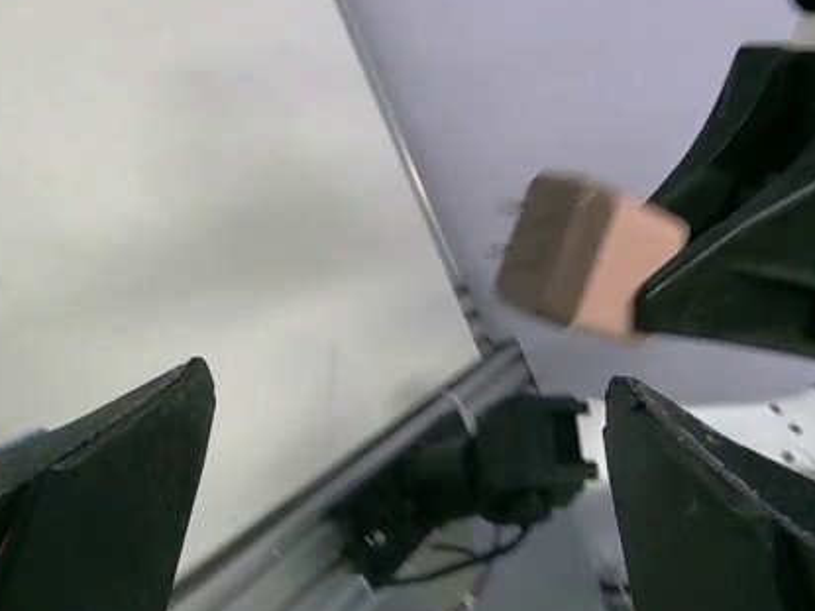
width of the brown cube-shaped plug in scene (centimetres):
4.0
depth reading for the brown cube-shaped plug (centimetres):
20.7
